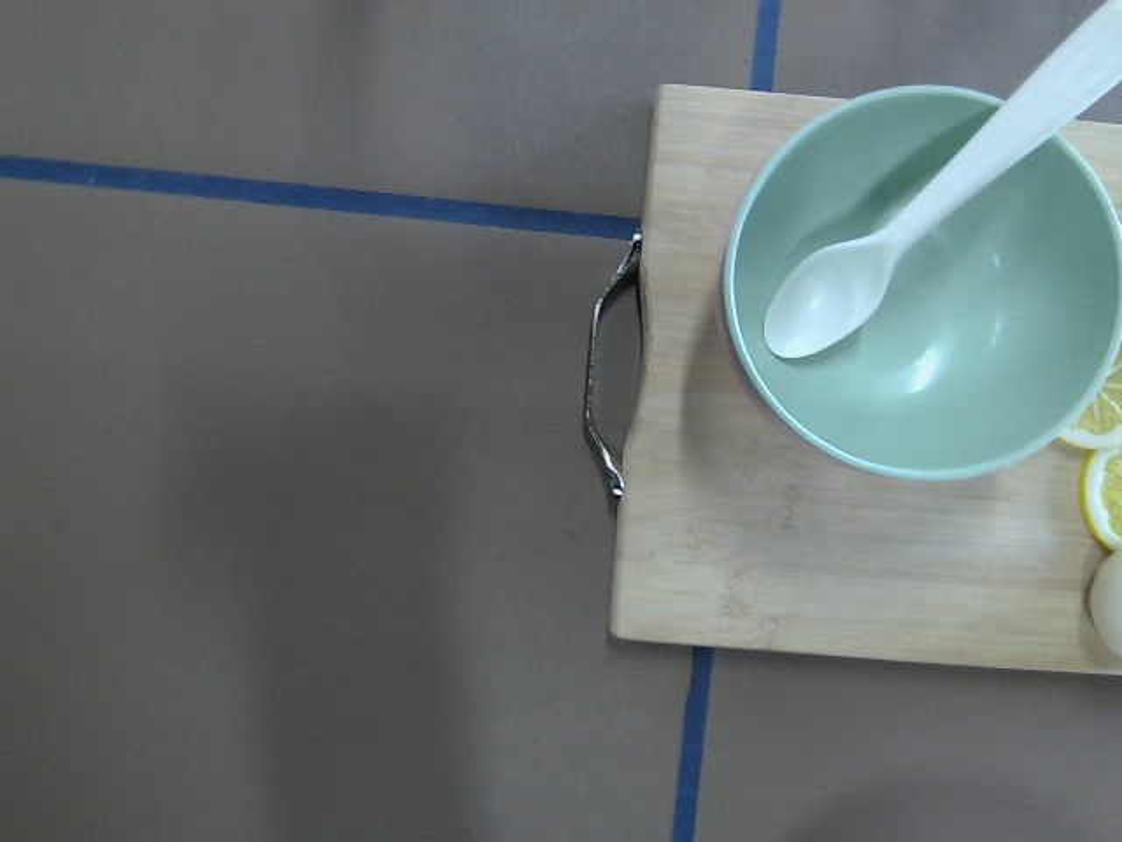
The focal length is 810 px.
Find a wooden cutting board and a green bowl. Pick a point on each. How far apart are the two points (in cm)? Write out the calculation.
Wooden cutting board: at (758, 542), depth ≈ 34.6 cm
Green bowl: at (987, 349), depth ≈ 31.2 cm
Difference in the image plane ≈ 11.3 cm
Depth difference = 34.6 - 31.2 = 3.4 cm
Total distance = √(difference in the image plane² + depth difference²) = √(11.3² + 3.4²) = 11.8 cm
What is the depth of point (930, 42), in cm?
36.3
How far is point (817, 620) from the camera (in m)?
0.35
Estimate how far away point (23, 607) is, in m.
0.35
